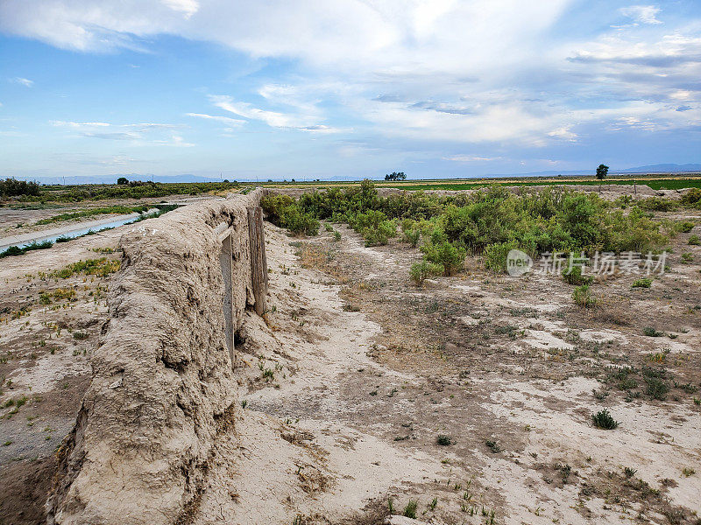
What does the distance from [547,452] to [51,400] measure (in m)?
6.30

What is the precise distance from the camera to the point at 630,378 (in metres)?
7.15

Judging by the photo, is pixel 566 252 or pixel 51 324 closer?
pixel 51 324

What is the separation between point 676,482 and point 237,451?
476 centimetres

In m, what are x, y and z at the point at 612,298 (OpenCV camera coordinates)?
(7.25, 1.01, 11.54)

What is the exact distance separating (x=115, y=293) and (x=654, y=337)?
33.2 feet

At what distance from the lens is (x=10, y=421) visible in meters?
4.88

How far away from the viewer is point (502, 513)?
159 inches

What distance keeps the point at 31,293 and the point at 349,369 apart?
7542 mm

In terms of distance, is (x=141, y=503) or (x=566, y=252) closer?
(x=141, y=503)

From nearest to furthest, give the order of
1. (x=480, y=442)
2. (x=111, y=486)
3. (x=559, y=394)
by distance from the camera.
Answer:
(x=111, y=486) < (x=480, y=442) < (x=559, y=394)

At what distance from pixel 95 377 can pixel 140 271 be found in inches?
37.9

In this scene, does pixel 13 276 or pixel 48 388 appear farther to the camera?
pixel 13 276

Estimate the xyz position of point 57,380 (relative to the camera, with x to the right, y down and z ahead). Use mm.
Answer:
(-4103, 1650, 5844)

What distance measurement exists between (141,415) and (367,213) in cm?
2388

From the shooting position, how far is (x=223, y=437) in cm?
380

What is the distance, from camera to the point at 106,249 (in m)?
14.0

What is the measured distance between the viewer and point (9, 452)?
429 cm

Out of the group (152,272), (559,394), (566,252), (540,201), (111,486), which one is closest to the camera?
(111,486)

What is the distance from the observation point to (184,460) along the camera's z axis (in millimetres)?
2982

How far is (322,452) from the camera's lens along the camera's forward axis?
182 inches

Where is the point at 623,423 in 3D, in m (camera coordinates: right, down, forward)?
(3.84, 2.26, 5.87)

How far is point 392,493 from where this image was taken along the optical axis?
4047mm
